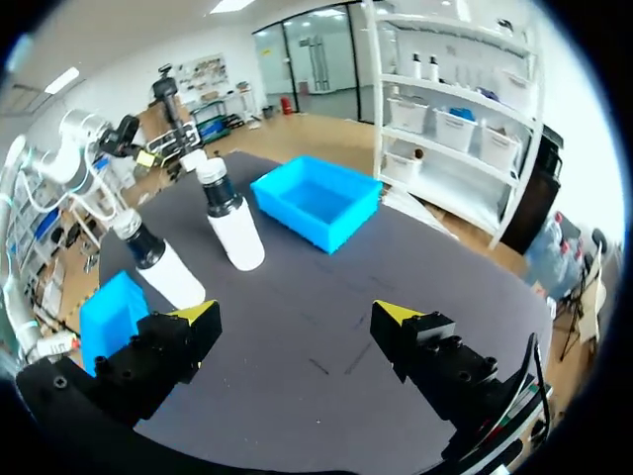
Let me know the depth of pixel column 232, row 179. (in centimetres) 62.1 centimetres
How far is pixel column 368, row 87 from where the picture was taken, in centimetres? 271.0 centimetres
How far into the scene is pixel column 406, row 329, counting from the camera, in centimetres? 6.5 centimetres
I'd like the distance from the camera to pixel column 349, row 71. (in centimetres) 268.8 centimetres
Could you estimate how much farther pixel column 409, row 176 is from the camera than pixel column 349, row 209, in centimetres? 106.4 centimetres
